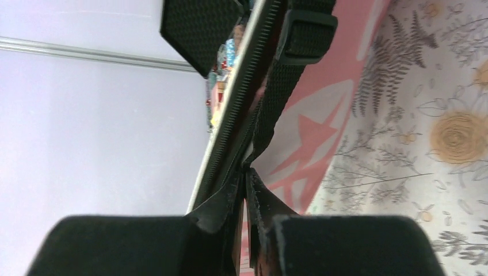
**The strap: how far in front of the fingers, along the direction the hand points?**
Roughly 20 mm.

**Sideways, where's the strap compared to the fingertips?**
27 mm to the right.

